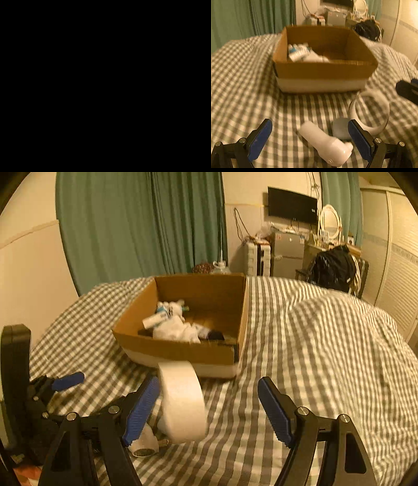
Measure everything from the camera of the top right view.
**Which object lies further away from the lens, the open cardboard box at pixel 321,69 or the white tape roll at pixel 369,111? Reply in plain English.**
The white tape roll is further away.

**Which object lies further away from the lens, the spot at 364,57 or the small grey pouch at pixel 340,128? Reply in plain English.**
The spot at 364,57 is further away.

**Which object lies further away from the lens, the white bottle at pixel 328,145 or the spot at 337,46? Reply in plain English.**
The spot at 337,46 is further away.

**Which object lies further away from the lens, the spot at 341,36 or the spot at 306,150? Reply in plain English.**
The spot at 341,36 is further away.

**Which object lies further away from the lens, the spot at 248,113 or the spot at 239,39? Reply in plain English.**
The spot at 239,39 is further away.

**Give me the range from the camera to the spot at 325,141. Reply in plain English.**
0.123m, roughly.

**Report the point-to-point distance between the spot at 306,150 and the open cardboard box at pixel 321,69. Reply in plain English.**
Roughly 0.141m in a straight line.

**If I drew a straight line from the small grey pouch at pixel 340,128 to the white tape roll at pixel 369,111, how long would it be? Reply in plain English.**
It comes to 0.085m.

